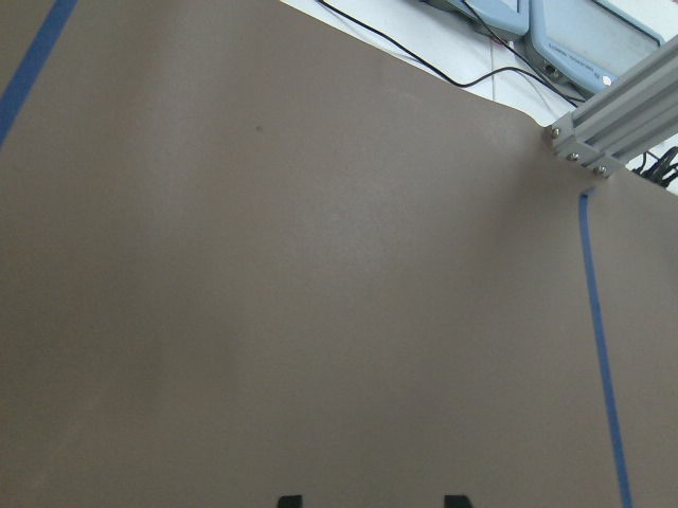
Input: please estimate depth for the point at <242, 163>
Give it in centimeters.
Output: It's roughly 28.7 cm from the lens.
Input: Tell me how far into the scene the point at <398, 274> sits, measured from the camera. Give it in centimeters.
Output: 30.6 cm from the camera.
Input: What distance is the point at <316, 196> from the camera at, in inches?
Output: Roughly 11.9 in.
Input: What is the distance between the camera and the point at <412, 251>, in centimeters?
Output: Estimated at 31.8 cm.
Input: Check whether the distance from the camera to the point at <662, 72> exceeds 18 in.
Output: No.
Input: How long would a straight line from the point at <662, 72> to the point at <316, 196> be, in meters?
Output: Best guess: 0.256 m.
